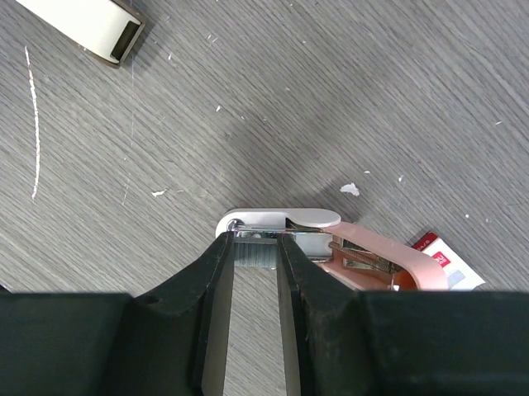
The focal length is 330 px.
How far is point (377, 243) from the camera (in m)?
0.14
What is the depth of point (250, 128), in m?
0.17
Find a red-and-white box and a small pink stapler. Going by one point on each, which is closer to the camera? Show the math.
Red-and-white box: at (461, 276), depth ≈ 17.6 cm
Small pink stapler: at (364, 259), depth ≈ 14.5 cm
Depths: 14.5 < 17.6
Closer to the camera: small pink stapler
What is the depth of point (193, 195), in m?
0.18
